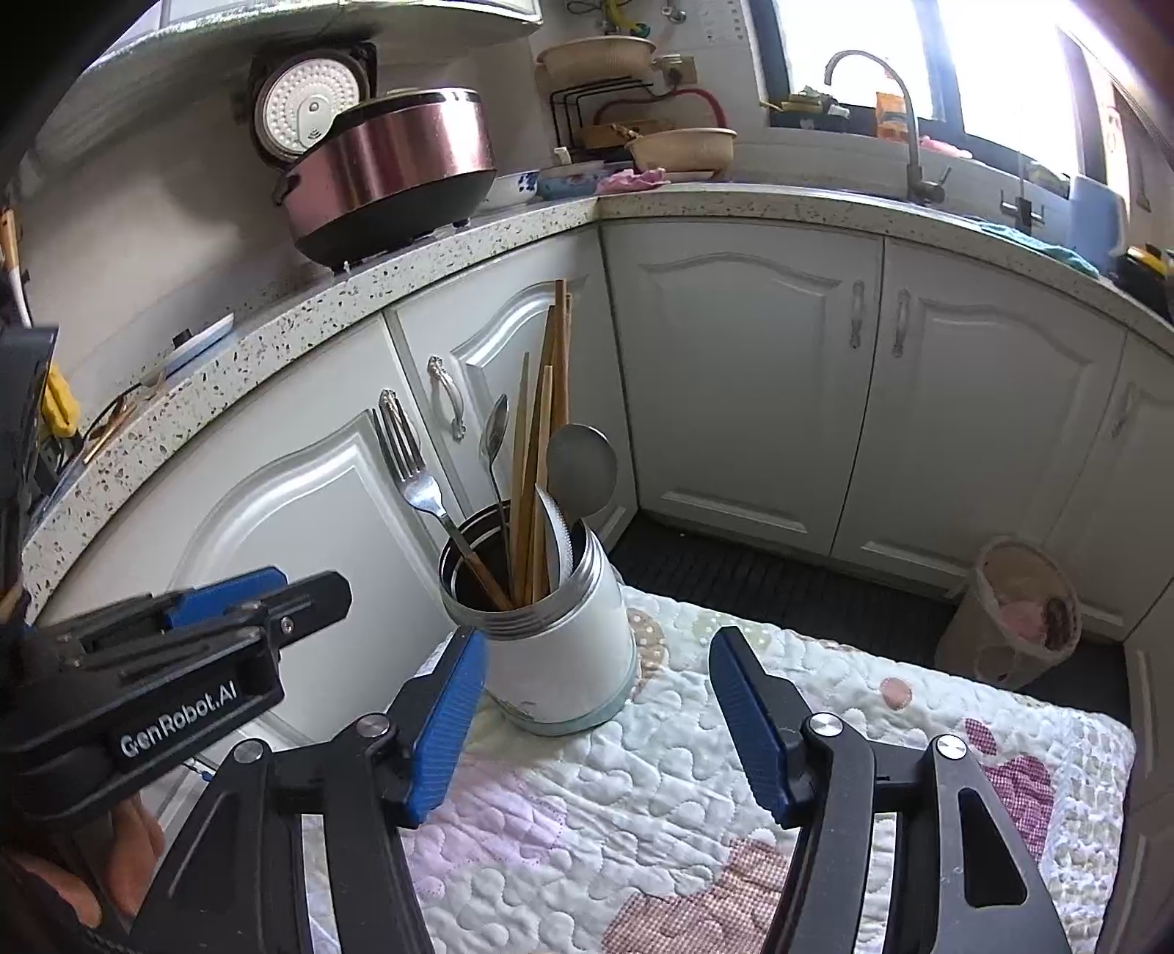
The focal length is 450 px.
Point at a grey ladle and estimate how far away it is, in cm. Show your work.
Position in the image: (580, 459)
Edge pixels: (557, 429), (602, 507)
Size in pixels = sqrt((602 - 557)**2 + (507 - 429)**2) = 90 px
Actual size ~ 4.3 cm
Distance from the camera = focal length * actual size / size in pixels = 450 * 4.3 / 90 = 21.5 cm
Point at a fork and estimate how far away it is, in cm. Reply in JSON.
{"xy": [417, 485], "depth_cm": 23.6}
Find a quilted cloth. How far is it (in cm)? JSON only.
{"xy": [625, 836], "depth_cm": 21.6}
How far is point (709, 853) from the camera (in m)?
0.199
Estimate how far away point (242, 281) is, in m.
0.526
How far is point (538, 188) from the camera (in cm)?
77.6
